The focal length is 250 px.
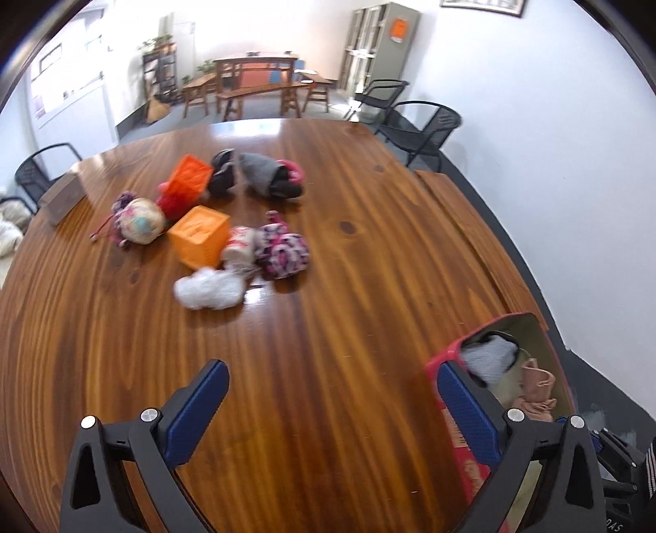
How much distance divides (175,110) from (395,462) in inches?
164.67

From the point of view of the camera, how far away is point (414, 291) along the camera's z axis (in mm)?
319

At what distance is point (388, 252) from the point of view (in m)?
0.35

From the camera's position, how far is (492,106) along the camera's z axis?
1233mm

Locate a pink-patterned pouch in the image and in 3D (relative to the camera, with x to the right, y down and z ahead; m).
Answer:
(283, 254), at (-0.052, -0.036, 0.272)

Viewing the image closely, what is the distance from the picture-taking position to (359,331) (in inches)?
10.81

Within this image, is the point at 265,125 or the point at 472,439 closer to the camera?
the point at 472,439

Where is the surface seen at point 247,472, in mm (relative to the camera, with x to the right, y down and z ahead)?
(-75, 166, 172)

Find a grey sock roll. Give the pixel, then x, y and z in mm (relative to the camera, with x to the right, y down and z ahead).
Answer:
(267, 174), at (-94, -166, 337)

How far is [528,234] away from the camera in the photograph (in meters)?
1.22

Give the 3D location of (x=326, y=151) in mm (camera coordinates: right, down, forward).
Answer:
(-10, -300, 500)

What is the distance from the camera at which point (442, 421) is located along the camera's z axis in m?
0.23

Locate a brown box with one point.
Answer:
(64, 201)

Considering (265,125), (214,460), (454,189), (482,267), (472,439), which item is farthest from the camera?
(454,189)

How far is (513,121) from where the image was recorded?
43.70 inches

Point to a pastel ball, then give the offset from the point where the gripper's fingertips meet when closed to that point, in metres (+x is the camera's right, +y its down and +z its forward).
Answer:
(142, 222), offset (-0.246, -0.120, 0.122)

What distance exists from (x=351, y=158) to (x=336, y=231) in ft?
0.82

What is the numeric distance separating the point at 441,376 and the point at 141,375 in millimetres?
271

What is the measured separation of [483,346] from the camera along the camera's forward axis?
22.5 centimetres

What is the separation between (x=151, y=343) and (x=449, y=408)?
0.28 metres

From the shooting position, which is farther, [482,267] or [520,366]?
[482,267]
